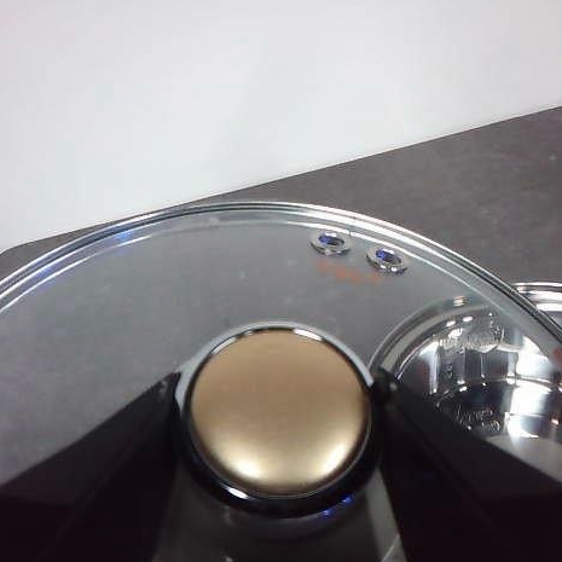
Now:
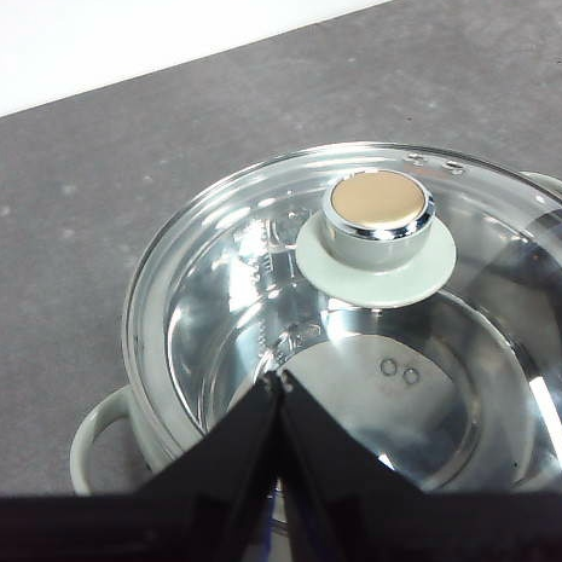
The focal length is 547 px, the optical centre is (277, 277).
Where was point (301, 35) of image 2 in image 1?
[503, 129]
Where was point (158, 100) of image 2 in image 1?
[366, 186]
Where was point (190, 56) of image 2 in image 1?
[396, 145]
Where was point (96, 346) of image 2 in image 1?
hidden
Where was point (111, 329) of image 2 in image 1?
hidden
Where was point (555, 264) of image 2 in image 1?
out of view
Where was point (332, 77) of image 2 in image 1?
[531, 175]
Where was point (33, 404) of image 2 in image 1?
hidden
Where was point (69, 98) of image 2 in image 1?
[292, 179]
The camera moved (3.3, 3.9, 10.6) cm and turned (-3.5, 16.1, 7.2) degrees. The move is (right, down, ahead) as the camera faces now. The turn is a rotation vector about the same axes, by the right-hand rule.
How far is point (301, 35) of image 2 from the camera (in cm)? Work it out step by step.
Same point in image 1: (503, 129)
Lens distortion: small
Without the rotation = (503, 129) rotated by (3.5, -16.1, -7.2) degrees = (320, 87)
Disparity in y = 87 - 35 = 52 px
Pixels from centre = 87 - 277 = -190 px
Depth = (focal length * move down - pixels from centre * move ahead) / disparity = (547 * 3.9 - (-190) * 10.6) / 52 = (2133.3 - (-2014)) / 52 = 4147.3 / 52 = 79.8 cm
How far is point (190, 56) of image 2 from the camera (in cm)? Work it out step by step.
Same point in image 1: (396, 145)
Lens distortion: small
Without the rotation = (396, 145) rotated by (3.5, -16.1, -7.2) degrees = (222, 107)
Disparity in y = 107 - 56 = 51 px
Pixels from centre = 107 - 277 = -170 px
Depth = (focal length * move down - pixels from centre * move ahead) / disparity = (547 * 3.9 - (-170) * 10.6) / 51 = (2133.3 - (-1802)) / 51 = 3935.3 / 51 = 77.2 cm
